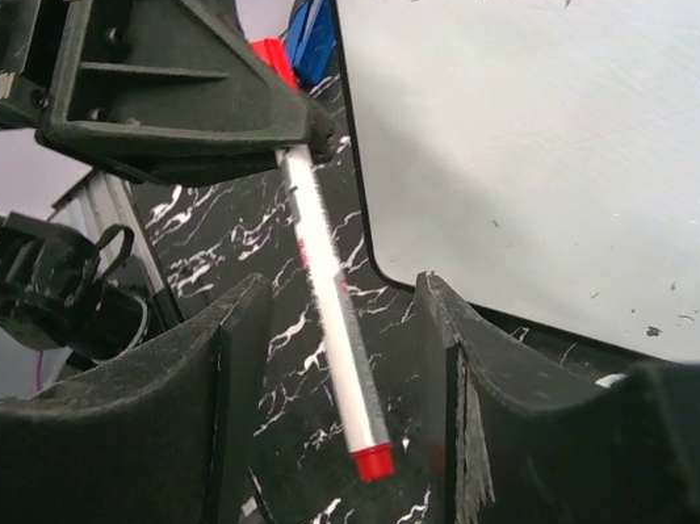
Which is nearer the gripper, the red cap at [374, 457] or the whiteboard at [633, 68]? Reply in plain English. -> I'd say the red cap.
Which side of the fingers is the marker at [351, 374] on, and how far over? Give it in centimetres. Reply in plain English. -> About 0.3 centimeters to the right.
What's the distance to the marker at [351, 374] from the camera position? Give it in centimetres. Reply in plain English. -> Somewhere near 14.9 centimeters.
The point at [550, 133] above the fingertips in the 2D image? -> Yes.
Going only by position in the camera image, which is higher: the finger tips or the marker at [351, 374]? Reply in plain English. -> The finger tips are higher in the camera image.
